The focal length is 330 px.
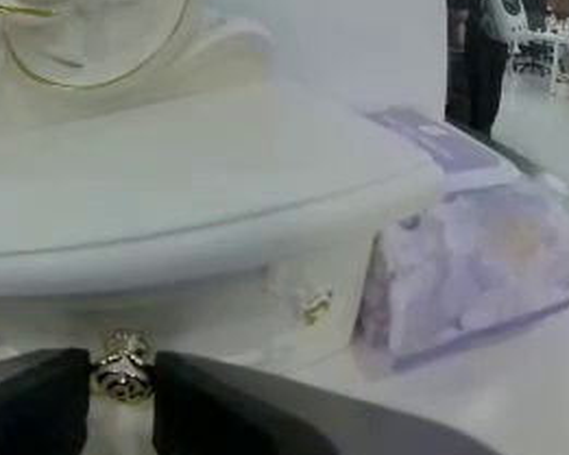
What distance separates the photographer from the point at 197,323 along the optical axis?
112 millimetres

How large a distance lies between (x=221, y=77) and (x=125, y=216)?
0.131 meters

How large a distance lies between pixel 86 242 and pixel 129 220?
0.46 inches

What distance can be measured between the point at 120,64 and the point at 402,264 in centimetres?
16.2

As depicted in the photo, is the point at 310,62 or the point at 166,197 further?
the point at 310,62

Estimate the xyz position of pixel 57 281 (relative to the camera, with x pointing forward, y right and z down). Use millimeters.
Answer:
(61, -49, 14)

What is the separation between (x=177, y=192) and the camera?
0.274 ft

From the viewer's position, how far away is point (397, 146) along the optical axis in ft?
0.350

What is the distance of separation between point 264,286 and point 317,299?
0.028 meters

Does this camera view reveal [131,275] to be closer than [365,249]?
Yes

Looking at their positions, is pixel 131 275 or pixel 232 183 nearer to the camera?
pixel 131 275

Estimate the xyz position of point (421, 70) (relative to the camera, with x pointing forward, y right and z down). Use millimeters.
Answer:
(252, 111, -112)

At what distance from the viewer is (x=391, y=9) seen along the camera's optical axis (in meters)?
0.217

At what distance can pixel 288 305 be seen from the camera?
5.08 inches

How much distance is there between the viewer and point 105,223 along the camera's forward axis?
0.229 feet

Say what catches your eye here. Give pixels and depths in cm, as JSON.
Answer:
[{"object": "low shelf", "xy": [77, 210], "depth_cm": 7.6}, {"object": "gold drawer knob", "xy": [123, 371], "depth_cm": 9.5}]

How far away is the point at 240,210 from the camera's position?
7.5 centimetres

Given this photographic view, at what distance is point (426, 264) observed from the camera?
12.5cm
